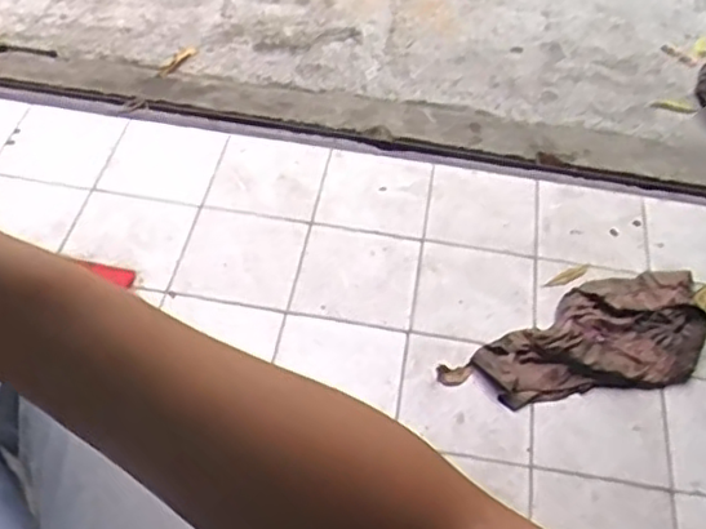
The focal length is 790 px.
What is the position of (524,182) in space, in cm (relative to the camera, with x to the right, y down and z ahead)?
(33.3, -15.9, 153.2)

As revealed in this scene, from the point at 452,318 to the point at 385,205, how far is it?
0.284 meters

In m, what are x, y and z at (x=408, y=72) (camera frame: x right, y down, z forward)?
(0.134, -0.461, 1.904)

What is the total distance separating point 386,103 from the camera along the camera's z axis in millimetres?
1811

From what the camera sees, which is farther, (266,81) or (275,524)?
(266,81)

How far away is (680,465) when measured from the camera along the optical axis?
1.170 m

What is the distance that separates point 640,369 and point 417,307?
14.45 inches

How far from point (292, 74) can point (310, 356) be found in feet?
2.693

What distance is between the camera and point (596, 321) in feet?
4.203

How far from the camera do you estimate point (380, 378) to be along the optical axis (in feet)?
3.992

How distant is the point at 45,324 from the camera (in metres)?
0.337

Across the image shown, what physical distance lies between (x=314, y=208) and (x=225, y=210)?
0.533 feet

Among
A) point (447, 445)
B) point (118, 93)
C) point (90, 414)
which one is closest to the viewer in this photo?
point (90, 414)

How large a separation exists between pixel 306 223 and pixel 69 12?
97.7cm

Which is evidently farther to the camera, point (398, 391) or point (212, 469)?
point (398, 391)

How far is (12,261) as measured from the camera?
327 millimetres

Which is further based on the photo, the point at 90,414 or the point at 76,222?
the point at 76,222

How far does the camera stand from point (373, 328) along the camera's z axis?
128.9cm

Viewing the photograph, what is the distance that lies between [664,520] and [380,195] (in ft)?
2.394

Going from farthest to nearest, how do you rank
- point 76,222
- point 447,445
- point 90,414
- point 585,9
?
point 585,9 > point 76,222 > point 447,445 > point 90,414

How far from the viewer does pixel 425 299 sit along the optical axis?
1315 millimetres

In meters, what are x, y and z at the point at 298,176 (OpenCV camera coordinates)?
(-0.103, -0.168, 1.507)

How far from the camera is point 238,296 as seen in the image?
1326 mm
